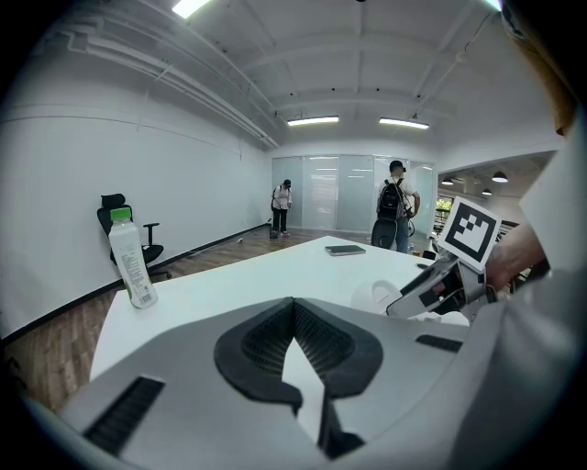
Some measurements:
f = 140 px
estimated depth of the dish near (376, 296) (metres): 0.19
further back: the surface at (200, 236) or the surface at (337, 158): surface at (337, 158)
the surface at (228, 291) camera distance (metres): 0.28
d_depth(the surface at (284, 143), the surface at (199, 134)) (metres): 2.17
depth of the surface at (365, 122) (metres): 3.24
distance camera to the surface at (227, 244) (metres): 2.90
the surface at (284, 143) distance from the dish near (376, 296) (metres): 5.01
